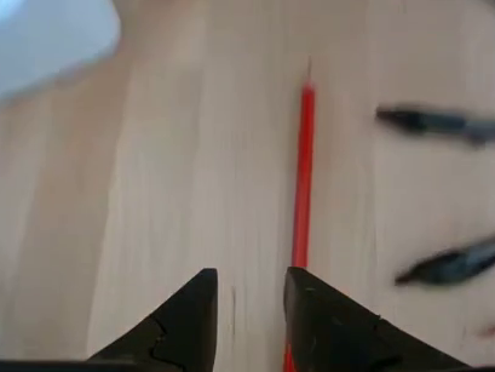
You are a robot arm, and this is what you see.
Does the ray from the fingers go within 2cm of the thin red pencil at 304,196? no
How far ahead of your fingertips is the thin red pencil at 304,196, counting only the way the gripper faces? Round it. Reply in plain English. Ignoring sideways offset, the thin red pencil at 304,196 is ahead of the fingertips along the gripper's axis by 4in.
